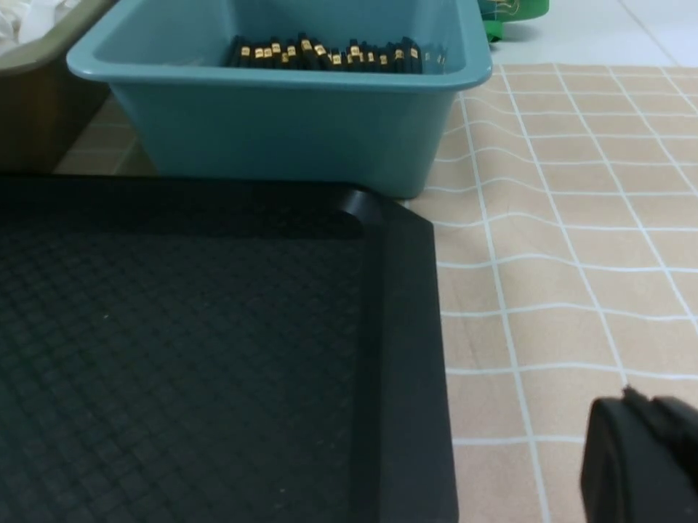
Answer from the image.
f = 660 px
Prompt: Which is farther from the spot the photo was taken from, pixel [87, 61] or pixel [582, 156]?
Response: Pixel [582, 156] is deeper.

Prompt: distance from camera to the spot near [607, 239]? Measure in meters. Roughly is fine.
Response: 0.38m, roughly.

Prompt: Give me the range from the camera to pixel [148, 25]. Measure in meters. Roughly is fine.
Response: I'd say 0.45m.

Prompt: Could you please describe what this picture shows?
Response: A black tray with a textured base and a blue-green bin holding small black and gold items sit on a beige cloth with a white grid pattern.

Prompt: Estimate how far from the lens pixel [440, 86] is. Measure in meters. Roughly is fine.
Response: Around 0.34m.

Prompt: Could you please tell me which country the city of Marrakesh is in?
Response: Marrakesh is in Morocco.

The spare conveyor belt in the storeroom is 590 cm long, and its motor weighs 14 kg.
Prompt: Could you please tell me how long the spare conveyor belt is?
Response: The spare conveyor belt is 590 cm long.

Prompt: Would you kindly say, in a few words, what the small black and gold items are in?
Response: The blue-green bin

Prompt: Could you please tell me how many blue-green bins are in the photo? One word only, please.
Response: One

